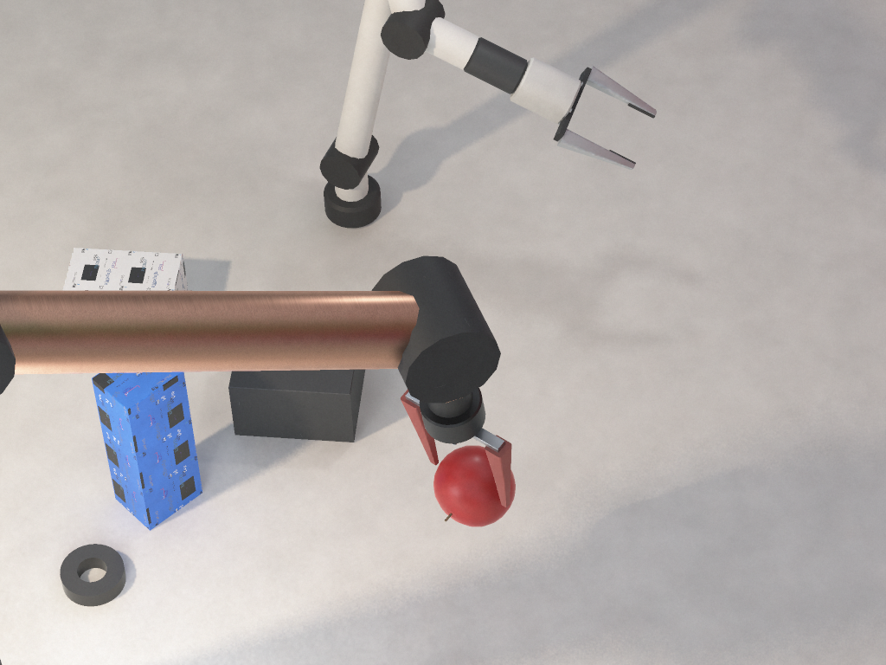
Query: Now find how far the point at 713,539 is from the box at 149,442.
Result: The segment joining the box at 149,442 and the point at 713,539 has a length of 2.0 ft.
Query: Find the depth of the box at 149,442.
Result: Seen from the camera, the box at 149,442 lies at a depth of 8.8 ft.
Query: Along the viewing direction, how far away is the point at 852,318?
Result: Measured from the camera, the point at 852,318 is 9.7 ft away.
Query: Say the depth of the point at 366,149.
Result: Seen from the camera, the point at 366,149 lies at a depth of 9.8 ft.
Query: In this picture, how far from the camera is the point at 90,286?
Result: The camera is separated from the point at 90,286 by 9.6 ft.
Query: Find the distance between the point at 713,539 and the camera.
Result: The distance from the camera to the point at 713,539 is 9.0 ft.
